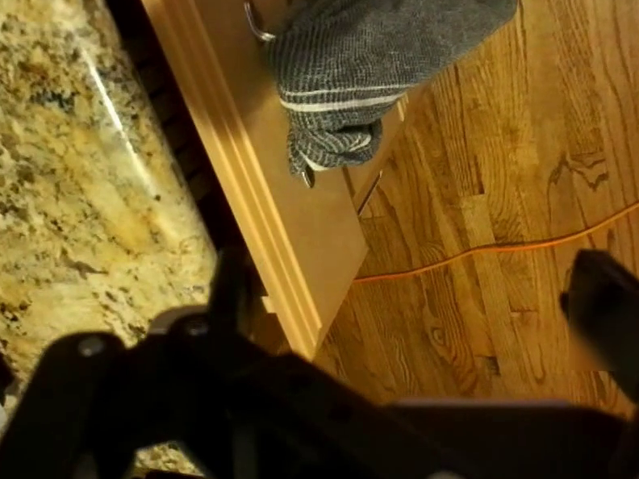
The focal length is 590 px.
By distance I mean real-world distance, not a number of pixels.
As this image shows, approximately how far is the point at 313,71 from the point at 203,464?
283 millimetres

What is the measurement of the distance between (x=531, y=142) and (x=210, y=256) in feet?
3.153

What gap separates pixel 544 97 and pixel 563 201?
219 millimetres

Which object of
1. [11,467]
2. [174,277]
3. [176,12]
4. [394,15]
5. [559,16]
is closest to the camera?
[11,467]

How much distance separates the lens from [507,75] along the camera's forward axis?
109.5 centimetres

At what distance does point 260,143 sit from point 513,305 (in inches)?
44.34

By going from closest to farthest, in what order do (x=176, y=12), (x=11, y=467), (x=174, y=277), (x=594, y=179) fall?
(x=11, y=467), (x=176, y=12), (x=174, y=277), (x=594, y=179)

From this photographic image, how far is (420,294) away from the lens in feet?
4.679

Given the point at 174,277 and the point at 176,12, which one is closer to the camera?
the point at 176,12

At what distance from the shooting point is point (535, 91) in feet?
3.592

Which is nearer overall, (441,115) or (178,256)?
(178,256)

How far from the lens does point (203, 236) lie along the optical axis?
32.6 cm

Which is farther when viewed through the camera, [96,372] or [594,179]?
[594,179]

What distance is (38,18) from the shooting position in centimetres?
26.4

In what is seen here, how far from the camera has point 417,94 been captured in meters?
1.166

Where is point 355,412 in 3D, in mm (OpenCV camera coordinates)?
(5, 25, 86)

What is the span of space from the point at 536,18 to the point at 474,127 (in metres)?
0.226

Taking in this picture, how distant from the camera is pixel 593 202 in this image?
3.831 feet

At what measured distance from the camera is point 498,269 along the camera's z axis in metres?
1.318

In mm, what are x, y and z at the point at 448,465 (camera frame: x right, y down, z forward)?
(16, 28, 74)

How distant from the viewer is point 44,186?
0.324m

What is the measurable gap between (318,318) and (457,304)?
105.1 cm

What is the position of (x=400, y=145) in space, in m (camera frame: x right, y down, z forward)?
(0.168, -0.197, 1.235)
